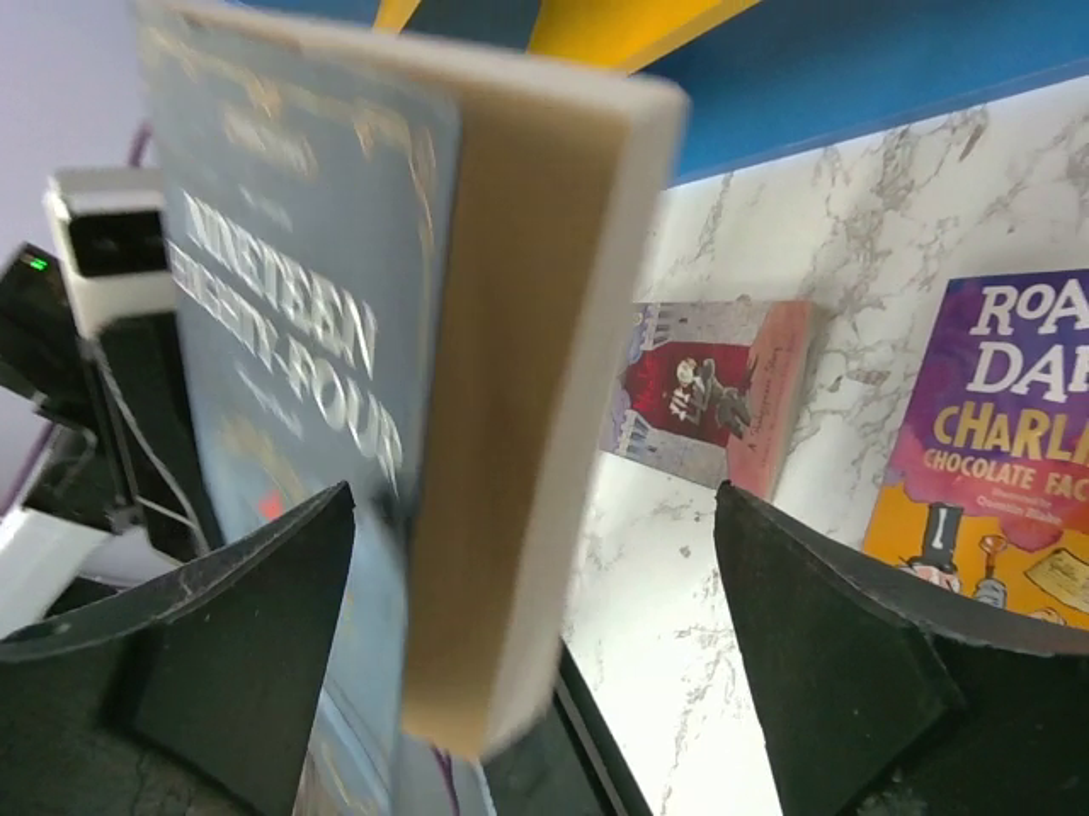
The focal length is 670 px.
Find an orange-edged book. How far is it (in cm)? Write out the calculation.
Position in the image: (712, 373)
Edge pixels: (685, 477), (731, 300)
Size in the image = √((731 − 685)² + (477 − 300)²) = 183 px
Real size ≈ 12.8 cm
Depth = focal length × real size ÷ size in the image = 670 × 12.8 ÷ 183 = 46.9 cm
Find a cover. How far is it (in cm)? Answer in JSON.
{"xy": [308, 415], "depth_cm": 16.5}
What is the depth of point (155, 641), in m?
0.073
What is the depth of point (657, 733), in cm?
43.3
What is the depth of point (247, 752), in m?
0.095
